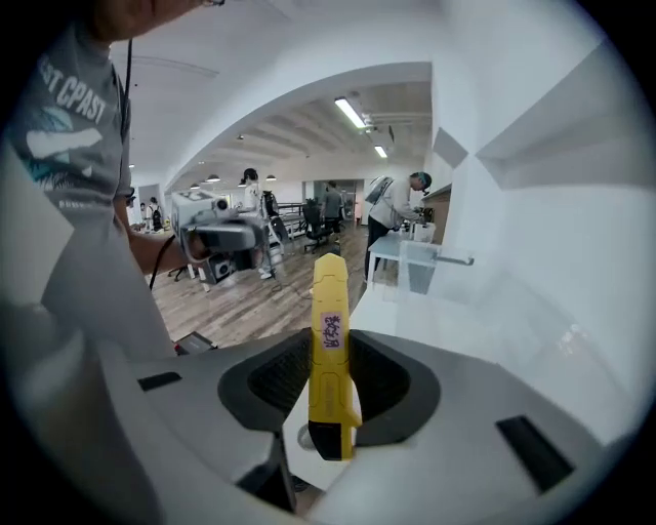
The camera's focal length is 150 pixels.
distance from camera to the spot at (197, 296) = 1.71 m
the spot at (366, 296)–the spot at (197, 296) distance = 2.25 m
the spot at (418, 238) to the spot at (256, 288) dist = 2.20 m
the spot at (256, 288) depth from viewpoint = 2.04 m
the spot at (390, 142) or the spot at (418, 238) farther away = the spot at (390, 142)
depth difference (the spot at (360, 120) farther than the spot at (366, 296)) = 1.55 m
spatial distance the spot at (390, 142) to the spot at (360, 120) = 1.31 m
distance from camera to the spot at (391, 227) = 1.86 m
